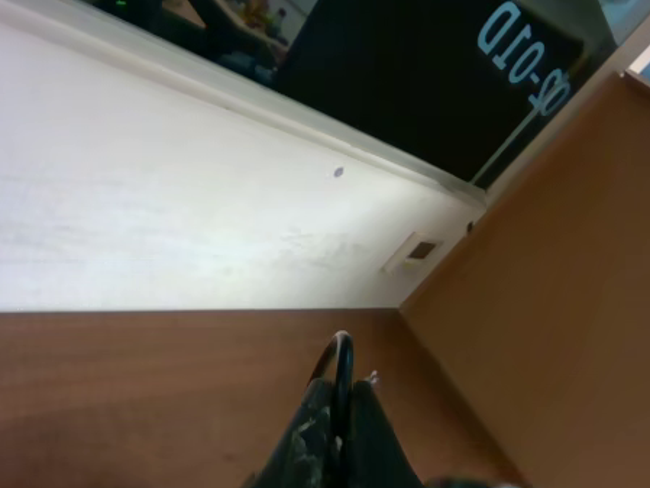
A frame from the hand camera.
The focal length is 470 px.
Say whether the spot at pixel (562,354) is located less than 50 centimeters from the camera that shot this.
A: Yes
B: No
B
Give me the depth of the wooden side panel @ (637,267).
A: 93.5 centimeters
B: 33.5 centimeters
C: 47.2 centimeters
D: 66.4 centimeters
A
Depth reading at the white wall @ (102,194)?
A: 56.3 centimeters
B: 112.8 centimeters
A
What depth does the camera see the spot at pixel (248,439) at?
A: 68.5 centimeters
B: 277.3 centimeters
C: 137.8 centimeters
A
